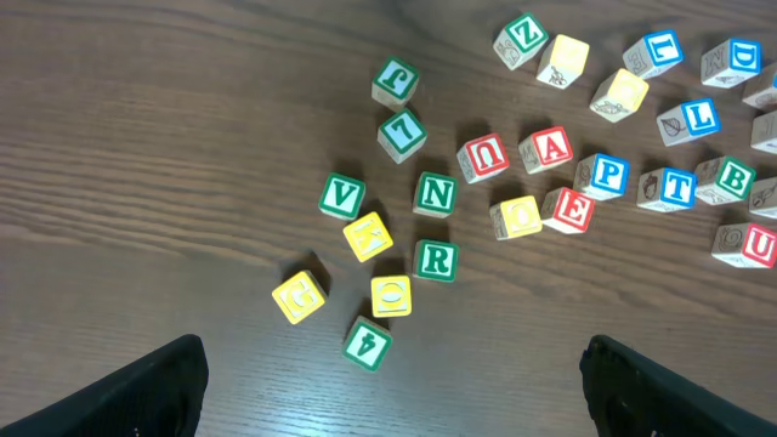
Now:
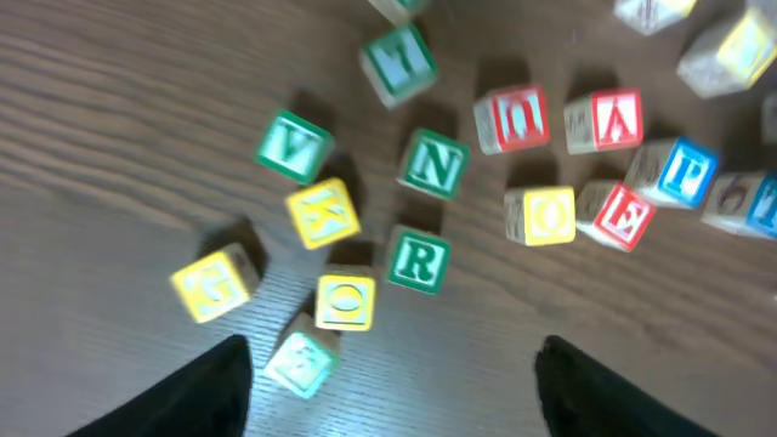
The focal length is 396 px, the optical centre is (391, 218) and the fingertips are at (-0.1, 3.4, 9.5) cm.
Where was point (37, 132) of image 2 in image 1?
[171, 215]
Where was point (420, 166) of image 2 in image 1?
[427, 195]
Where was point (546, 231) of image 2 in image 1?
[521, 226]
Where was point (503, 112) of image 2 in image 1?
[475, 152]
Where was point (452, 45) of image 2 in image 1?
[435, 117]
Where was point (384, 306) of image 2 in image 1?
[418, 297]
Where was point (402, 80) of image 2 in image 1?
[406, 143]
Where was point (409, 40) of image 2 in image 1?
[406, 118]
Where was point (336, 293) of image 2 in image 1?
[384, 289]
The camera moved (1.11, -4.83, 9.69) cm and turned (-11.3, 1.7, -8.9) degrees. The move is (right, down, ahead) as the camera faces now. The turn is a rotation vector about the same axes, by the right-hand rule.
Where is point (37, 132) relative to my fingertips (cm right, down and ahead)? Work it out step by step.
In image 1: (171, 215)
Lens distortion: small
Without the rotation = (171, 215) rotated by (11.3, -1.7, 8.9) degrees = (158, 98)
Disparity in x = 158 - 37 = 121 px
Pixels from centre = 158 - 391 = -233 px
Depth = (focal length × move right - pixels from centre × move ahead) / disparity = (396 × 1.11 - (-233) × 9.69) / 121 = (439.56 - (-2257.77)) / 121 = 2697.33 / 121 = 22.3 cm
Right of the camera ≈ -20.3 cm
Down from the camera ≈ -4.9 cm
From the fingertips = (right, down, depth) - fingertips = (-20.3, -4.9, 22.3) - (-0.1, 3.4, 9.5) = (-20.2, -8.3, 12.8) cm
Between the fingers? no
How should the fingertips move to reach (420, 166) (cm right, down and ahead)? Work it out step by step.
In image 1: (427, 195)
Lens distortion: small
Without the rotation = (427, 195) rotated by (11.3, -1.7, 8.9) degrees = (425, 120)
Disparity in y = 120 - 166 = -46 px
Pixels from centre = 120 - 218 = -98 px
Depth = (focal length × move down - pixels from centre × move ahead) / disparity = (396 × (-4.83) - (-98) × 9.69) / (-46) = (-1912.68 - (-949.62)) / (-46) = -963.06 / (-46) = 20.9 cm
Right of the camera = (x - centre x) × depth / focal length = (420 - 391) × 20.9 / 396 = 1.5 cm
Down from the camera = (y - centre y) × depth / focal length = (166 - 218) × 20.9 / 396 = -2.7 cm
From the fingertips = (right, down, depth) - fingertips = (1.5, -2.7, 20.9) - (-0.1, 3.4, 9.5) = (1.6, -6.1, 11.4) cm
Between the fingers? no
